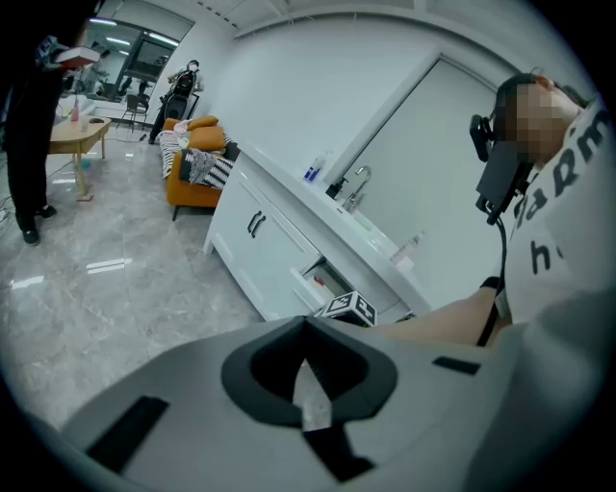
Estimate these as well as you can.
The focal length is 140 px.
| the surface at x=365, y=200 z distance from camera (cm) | 98.4 |
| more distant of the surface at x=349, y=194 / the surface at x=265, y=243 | surface at x=349, y=194 |
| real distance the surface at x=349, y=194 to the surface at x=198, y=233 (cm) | 123.0 |
